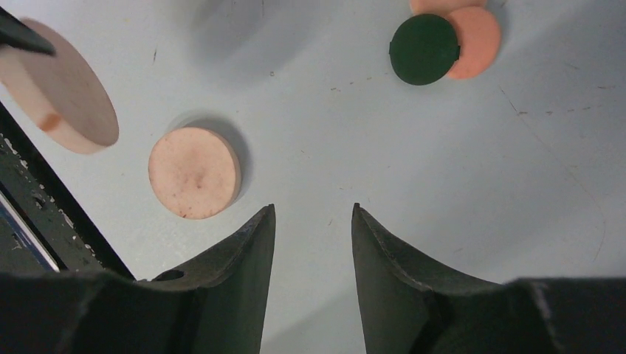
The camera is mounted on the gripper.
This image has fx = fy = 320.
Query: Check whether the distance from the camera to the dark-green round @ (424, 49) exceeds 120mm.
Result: yes
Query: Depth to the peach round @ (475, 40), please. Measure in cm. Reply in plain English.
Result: In camera coordinates, the peach round @ (475, 40) has a depth of 24.3cm.
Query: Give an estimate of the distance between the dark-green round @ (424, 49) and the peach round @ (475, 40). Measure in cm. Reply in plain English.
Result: Between the dark-green round @ (424, 49) and the peach round @ (475, 40), the distance is 3.9cm.
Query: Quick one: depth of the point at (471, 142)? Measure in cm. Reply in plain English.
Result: Looking through the camera, the point at (471, 142) is about 26.7cm away.
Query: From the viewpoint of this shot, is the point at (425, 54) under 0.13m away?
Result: no
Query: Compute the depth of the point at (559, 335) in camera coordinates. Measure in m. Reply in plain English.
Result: The point at (559, 335) appears at a camera distance of 0.030m.
